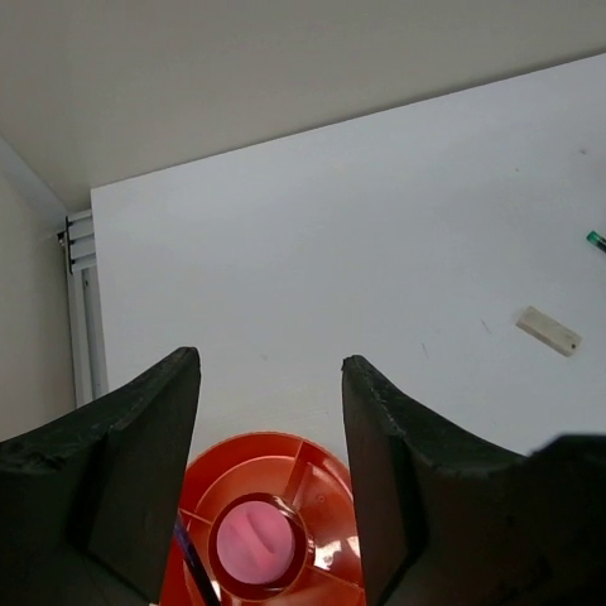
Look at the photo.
**Compute the distance along the gripper's forward axis from the finger tips to the tub located at (323, 515). (Unit: metres)**
0.034 m

**Figure out the distance from the fingertips to the upright pink cylinder located at (256, 547). (Unit: metres)**
0.155 m

**By how much, and which way, is the tub located at (323, 515) off to the side of the gripper, in metres?**
right: 0.033 m

**depth of the dark pen located at (190, 561)
(Unit: metres)**
0.330 m

**If I wanted my jaws lined up with the dark pen located at (190, 561), how far would I slide sideways, in metres?**
left: 0.059 m

